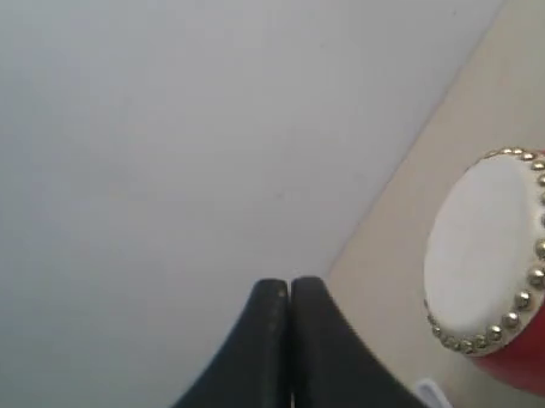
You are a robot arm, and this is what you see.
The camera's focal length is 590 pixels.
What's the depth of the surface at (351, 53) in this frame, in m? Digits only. 0.59
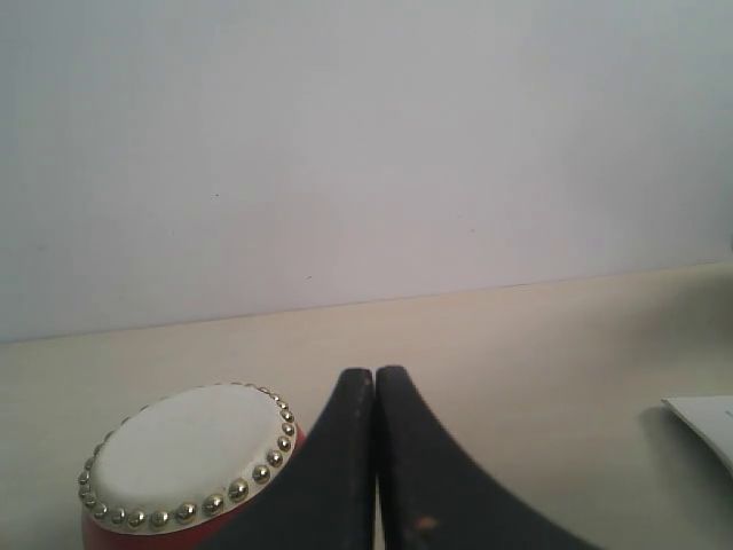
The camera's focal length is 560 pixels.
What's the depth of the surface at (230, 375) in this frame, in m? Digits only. 0.58
